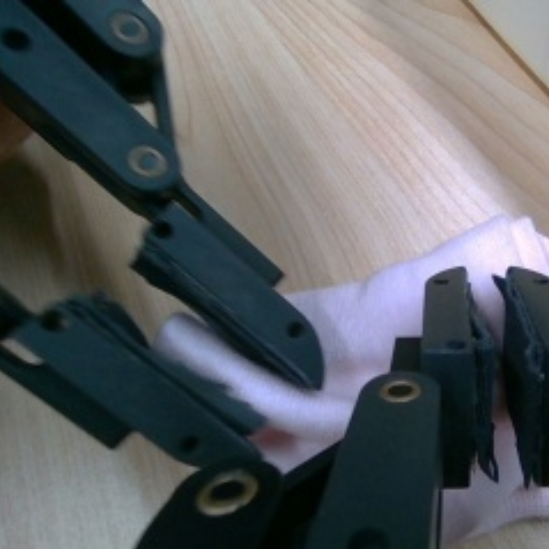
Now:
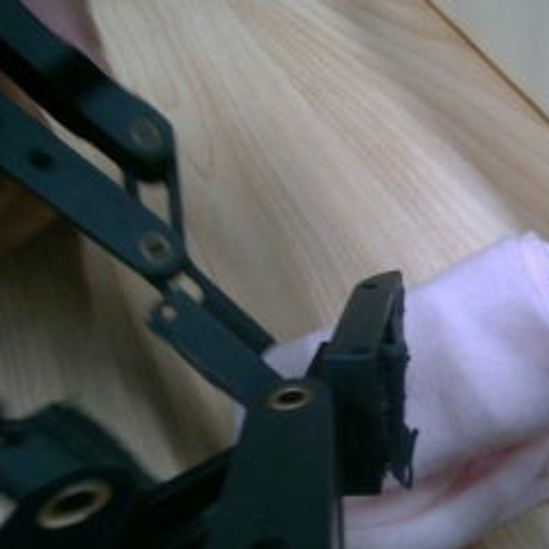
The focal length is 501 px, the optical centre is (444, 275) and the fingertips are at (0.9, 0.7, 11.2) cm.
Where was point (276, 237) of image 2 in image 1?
[256, 210]
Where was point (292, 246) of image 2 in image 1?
[274, 221]
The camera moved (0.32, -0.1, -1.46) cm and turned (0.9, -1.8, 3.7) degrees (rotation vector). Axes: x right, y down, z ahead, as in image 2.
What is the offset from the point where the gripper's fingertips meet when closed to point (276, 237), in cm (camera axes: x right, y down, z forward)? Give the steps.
Match in image 1: (256, 210)
Lens distortion: small
With the camera's turn undone = (256, 210) rotated by (-0.9, 1.8, -3.7) degrees = (271, 230)
Shift in y = 230 - 237 = -7 px, too small to triangulate
Estimated depth ~ 17.1 cm
Right of the camera = (x - centre x) * depth / focal length = (276 - 444) * 17.1 / 501 = -5.7 cm
Down from the camera = (y - centre y) * depth / focal length = (237 - 275) * 17.1 / 501 = -1.3 cm
Offset = (right, down, depth) - fingertips = (-5.7, -1.3, 17.1) - (0.9, 0.7, 11.2) = (-6.6, -2.0, 5.9) cm
Between the fingers? no
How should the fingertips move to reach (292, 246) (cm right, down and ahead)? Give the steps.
Match in image 1: (274, 221)
Lens distortion: small
With the camera's turn undone = (274, 221) rotated by (-0.9, 1.8, -3.7) degrees = (289, 240)
Shift in y = 240 - 246 = -6 px, too small to triangulate
Estimated depth ~ 16.9 cm
Right of the camera = (x - centre x) * depth / focal length = (292 - 444) * 16.9 / 501 = -5.1 cm
Down from the camera = (y - centre y) * depth / focal length = (246 - 275) * 16.9 / 501 = -1.0 cm
Offset = (right, down, depth) - fingertips = (-5.1, -1.0, 16.9) - (0.9, 0.7, 11.2) = (-6.0, -1.7, 5.7) cm
Between the fingers? no
